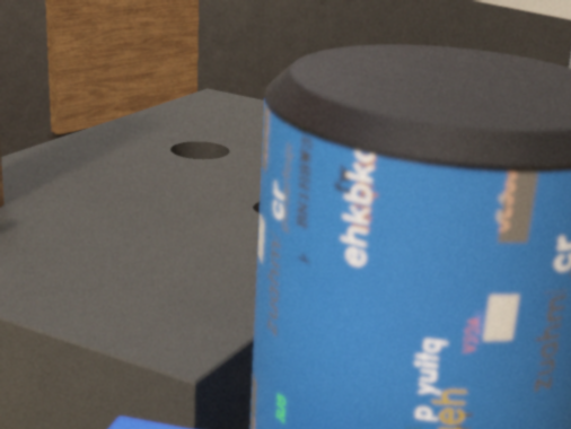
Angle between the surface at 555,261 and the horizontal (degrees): 90
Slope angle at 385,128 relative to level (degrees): 45
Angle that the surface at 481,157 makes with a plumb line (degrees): 45
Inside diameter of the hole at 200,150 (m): 0.02
